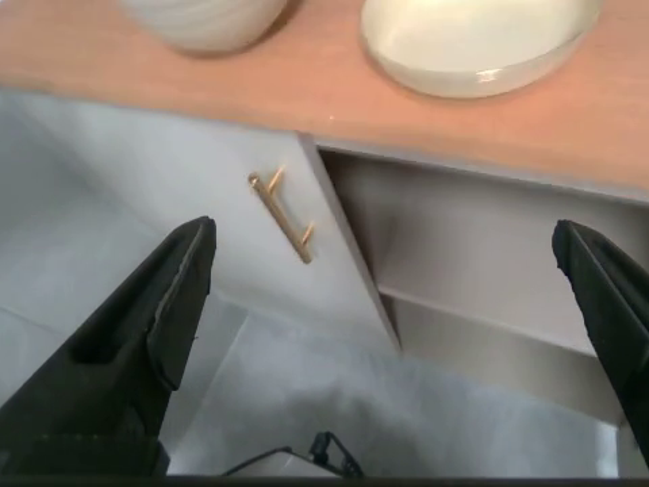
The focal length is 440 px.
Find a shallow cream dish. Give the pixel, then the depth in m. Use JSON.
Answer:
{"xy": [479, 39], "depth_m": 0.298}

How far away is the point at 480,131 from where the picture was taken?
10.44 inches

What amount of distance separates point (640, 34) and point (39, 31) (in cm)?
55.6

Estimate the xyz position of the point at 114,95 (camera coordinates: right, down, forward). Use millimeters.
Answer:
(-188, -133, 407)

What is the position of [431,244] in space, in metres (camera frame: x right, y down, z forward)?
(0.155, 0.001, 0.629)

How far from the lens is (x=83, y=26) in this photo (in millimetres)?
468

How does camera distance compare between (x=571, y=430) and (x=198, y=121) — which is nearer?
(x=198, y=121)

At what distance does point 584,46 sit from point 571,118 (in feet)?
0.20

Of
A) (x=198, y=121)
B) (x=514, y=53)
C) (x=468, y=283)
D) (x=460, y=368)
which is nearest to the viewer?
(x=514, y=53)

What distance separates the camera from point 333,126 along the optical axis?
0.31 m

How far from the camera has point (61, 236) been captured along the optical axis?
0.71 metres

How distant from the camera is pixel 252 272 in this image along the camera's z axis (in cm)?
73.4

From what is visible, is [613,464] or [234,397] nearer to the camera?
[613,464]

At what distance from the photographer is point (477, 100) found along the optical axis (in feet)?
0.90

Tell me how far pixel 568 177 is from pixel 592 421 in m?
0.76

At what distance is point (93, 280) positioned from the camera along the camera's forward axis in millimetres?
773

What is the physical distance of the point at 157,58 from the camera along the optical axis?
40.3 centimetres

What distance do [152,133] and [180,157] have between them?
0.121 feet
